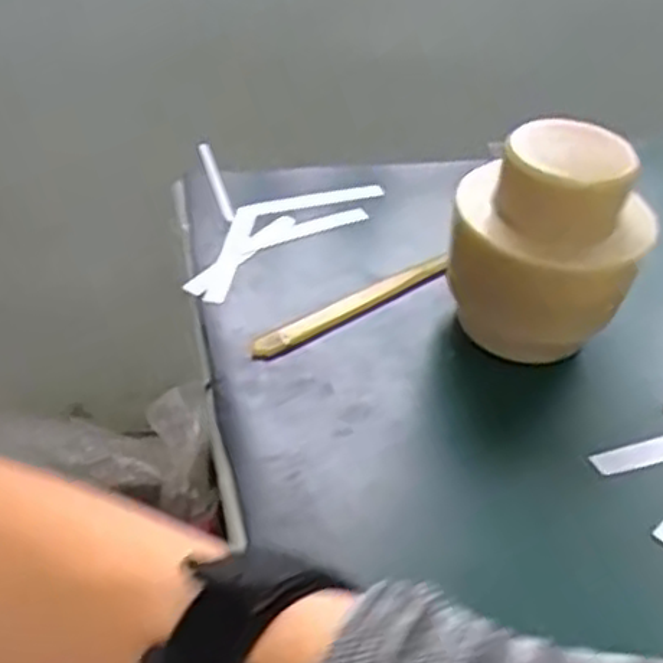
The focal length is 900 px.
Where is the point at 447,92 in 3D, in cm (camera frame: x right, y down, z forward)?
(21.8, -45.1, 172.9)

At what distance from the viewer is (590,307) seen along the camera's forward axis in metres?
0.51

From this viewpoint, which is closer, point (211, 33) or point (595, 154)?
point (595, 154)

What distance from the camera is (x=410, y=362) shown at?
0.56 m

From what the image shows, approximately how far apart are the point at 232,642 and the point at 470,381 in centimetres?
37.3

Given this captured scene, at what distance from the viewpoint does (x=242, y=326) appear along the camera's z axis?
1.895ft

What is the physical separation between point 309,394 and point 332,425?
2.6cm

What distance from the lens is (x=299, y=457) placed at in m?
0.49

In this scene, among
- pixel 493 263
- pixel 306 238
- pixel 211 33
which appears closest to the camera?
pixel 493 263

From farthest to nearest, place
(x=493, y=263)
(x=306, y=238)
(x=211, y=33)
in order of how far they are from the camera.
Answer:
(x=211, y=33) → (x=306, y=238) → (x=493, y=263)

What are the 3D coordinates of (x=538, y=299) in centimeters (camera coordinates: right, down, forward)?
(11.3, -1.8, 50.6)

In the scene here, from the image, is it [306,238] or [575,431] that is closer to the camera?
[575,431]

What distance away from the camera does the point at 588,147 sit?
53.9 cm

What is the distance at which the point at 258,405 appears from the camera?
51.5cm

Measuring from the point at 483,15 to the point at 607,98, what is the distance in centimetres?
35.9

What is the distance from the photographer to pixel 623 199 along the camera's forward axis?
0.52 m

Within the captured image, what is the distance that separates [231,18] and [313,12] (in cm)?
14.1

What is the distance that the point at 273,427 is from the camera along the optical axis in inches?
19.84

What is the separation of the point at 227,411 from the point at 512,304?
174mm

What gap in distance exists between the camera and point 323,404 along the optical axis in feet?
1.72

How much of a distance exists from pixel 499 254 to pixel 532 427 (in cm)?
10.3

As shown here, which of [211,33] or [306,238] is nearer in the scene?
[306,238]

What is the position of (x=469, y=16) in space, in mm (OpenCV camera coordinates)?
(237, -546, 1590)
